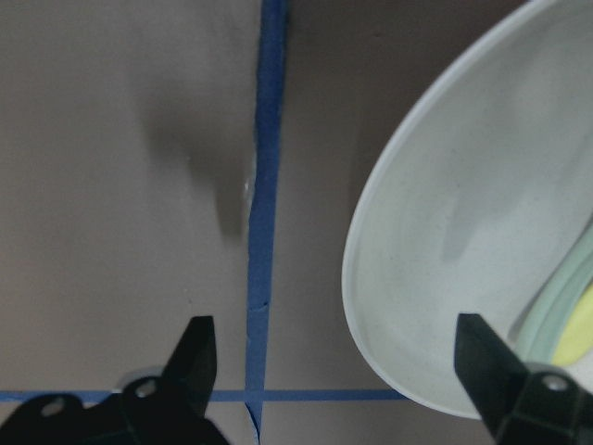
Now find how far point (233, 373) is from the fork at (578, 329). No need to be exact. 162 mm
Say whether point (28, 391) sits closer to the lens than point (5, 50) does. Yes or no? No
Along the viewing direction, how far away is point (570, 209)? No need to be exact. 174 mm
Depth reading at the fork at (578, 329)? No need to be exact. 192 mm
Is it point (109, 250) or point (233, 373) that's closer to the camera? Point (109, 250)
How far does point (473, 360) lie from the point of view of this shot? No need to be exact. 128 mm
